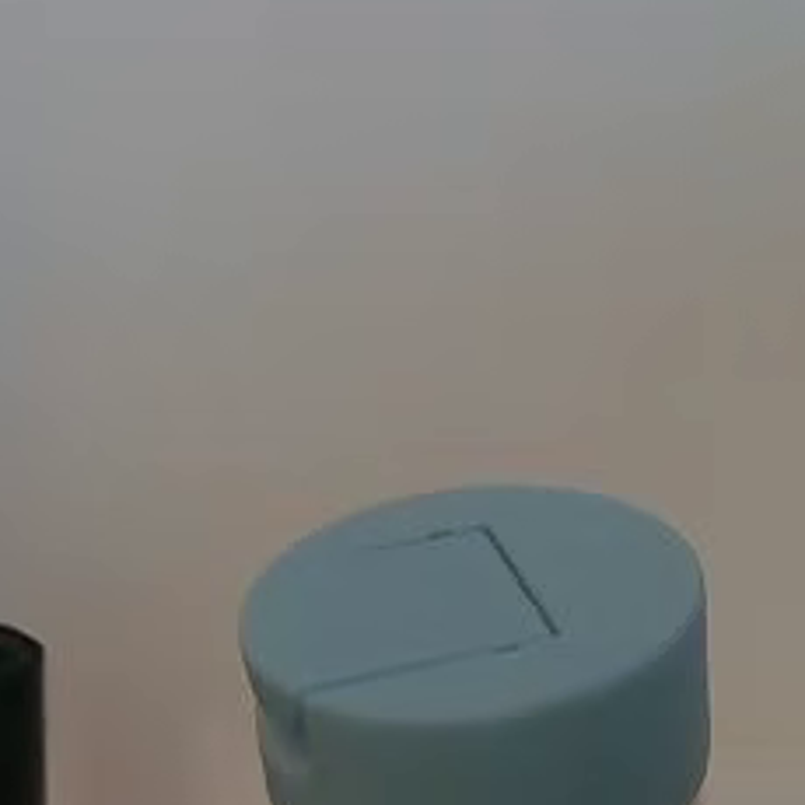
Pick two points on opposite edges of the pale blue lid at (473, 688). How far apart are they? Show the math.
Real size ~ 4.2 cm
Edges: (256, 702), (703, 675)
Size in pixels = sqrt((703 - 256)**2 + (702 - 675)**2) = 448 px
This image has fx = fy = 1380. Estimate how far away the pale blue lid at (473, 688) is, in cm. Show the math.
Depth = focal length * real size / size in pixels = 1380 * 4.2 / 448 = 12.9 cm
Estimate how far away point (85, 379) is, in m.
0.492
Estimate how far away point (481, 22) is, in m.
0.424
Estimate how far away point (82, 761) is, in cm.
55.8
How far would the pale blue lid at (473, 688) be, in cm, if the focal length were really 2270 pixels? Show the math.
Depth = focal length * real size / size in pixels = 2270 * 4.2 / 448 = 21.3 cm
